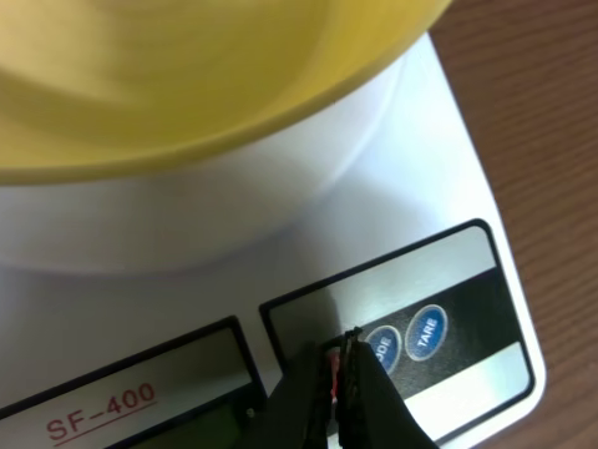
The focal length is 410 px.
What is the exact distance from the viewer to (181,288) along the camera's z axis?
0.097 m

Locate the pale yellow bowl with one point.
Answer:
(161, 75)

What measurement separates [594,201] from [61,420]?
0.581ft

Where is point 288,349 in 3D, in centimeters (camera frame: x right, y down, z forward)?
(-0.2, 3.1, 10.1)

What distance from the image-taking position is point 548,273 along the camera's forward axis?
0.135m

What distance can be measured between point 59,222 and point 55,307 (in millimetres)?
19

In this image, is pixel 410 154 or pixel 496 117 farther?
pixel 496 117

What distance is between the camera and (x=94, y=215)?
92 mm

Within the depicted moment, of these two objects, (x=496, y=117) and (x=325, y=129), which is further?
(x=496, y=117)

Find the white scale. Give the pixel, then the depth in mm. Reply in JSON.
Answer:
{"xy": [436, 187], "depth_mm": 109}

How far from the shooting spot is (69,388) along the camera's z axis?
0.093 meters

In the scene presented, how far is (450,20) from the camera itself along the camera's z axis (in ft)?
0.466

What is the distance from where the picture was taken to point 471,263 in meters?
0.110

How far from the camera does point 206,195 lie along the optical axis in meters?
0.095

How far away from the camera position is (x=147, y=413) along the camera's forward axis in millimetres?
95

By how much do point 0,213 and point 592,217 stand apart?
17.7 centimetres

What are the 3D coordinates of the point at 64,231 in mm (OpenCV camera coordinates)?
(-50, 1, 91)

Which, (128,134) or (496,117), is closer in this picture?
(128,134)

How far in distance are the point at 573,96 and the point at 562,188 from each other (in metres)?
0.038
